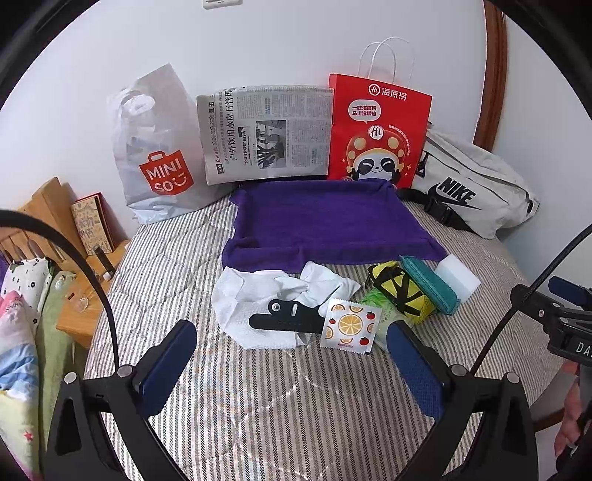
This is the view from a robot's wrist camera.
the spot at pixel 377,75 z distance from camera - 378mm
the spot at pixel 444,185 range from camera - 425mm
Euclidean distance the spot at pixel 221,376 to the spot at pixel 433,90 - 756mm
